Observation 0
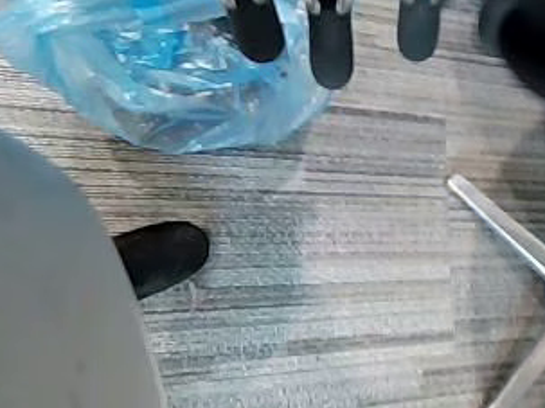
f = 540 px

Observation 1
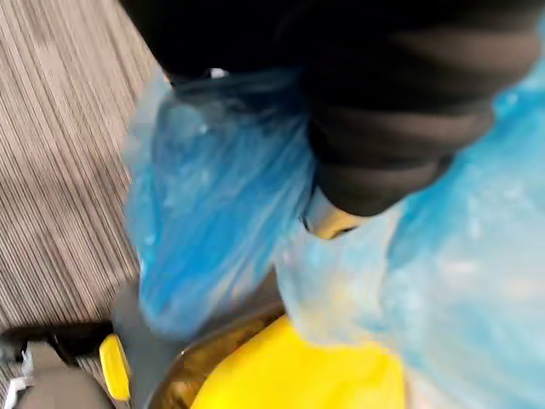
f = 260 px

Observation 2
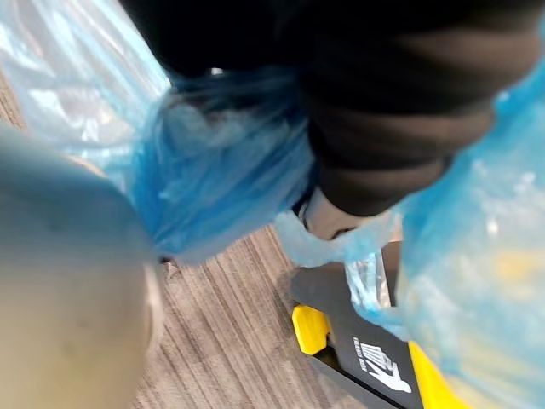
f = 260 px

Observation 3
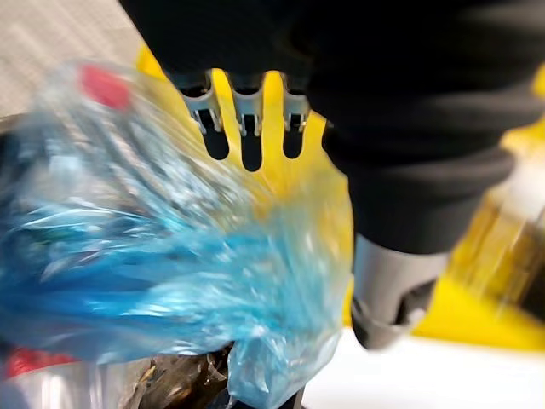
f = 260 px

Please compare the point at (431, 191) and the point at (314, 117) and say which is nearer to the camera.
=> The point at (431, 191).
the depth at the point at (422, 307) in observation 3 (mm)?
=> Approx. 100 mm.
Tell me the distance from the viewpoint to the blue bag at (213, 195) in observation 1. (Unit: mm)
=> Approx. 78 mm.
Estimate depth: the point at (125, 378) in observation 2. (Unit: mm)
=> Approx. 117 mm.
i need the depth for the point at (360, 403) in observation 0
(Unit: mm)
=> Approx. 615 mm.
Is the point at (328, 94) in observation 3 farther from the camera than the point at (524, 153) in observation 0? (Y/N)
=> N.
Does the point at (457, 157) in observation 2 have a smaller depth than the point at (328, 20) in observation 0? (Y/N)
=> Y.
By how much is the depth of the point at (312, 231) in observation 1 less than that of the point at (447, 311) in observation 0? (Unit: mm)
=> 548 mm.
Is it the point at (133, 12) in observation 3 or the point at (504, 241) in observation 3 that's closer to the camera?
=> The point at (133, 12) in observation 3.
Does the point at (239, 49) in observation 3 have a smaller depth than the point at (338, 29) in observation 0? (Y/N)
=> Y.
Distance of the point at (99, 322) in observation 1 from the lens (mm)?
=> Approx. 476 mm.
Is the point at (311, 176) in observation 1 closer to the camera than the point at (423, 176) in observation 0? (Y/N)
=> Y.
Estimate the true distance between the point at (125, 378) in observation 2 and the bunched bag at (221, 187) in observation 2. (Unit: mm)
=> Approx. 104 mm.
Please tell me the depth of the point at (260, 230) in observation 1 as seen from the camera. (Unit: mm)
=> Approx. 88 mm.
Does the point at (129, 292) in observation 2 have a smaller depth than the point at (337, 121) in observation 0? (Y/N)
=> Y.
